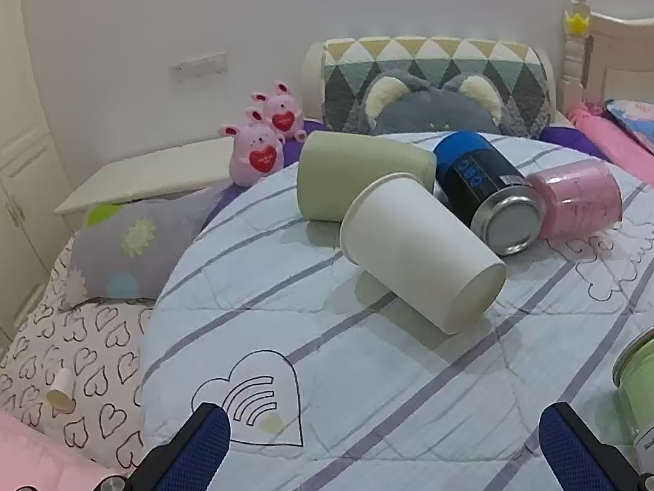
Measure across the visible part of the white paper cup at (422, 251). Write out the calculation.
Real size ≈ 5.7 cm
Edges: (388, 287), (456, 217)
Apparent size = √((456 - 388)² + (287 - 217)²) = 98 px
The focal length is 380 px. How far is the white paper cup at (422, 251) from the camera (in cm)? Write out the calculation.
Distance = focal length × real size / apparent size = 380 × 5.7 / 98 = 22.1 cm
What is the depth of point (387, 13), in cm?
92.0
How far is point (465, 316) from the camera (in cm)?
20.9
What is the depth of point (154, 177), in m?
1.067
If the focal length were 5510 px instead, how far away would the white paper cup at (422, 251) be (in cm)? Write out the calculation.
Distance = focal length × real size / apparent size = 5510 × 5.7 / 98 = 320.5 cm
